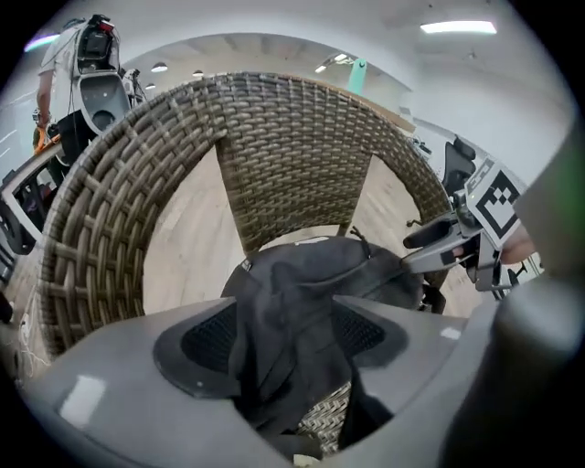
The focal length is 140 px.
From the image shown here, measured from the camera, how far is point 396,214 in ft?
4.243

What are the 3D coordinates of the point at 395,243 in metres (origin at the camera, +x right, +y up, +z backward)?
(0.900, -0.100, -0.997)

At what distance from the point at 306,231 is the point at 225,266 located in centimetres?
53.4

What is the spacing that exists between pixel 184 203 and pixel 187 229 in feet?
0.973

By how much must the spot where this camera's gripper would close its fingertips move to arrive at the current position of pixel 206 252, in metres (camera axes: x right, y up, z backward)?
(-0.481, -0.066, -0.600)

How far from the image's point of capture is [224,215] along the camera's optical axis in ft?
2.969

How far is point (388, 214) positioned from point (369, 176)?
3.121 ft

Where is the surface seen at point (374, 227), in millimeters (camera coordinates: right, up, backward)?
(741, 41, -1087)

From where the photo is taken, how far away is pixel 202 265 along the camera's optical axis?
660 millimetres

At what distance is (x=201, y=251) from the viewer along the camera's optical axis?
70.6 cm

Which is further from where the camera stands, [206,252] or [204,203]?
[204,203]

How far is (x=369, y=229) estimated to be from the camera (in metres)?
1.056

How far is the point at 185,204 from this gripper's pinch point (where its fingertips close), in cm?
116.3

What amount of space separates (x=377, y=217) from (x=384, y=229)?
165mm

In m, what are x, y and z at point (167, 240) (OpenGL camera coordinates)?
(-0.757, -0.056, -0.691)

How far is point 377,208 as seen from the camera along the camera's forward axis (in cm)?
129.0

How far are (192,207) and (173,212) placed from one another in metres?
0.152

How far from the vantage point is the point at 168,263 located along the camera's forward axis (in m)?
0.612

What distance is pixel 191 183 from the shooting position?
1.070 meters

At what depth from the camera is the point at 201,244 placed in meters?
0.734

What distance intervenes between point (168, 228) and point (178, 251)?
0.223m
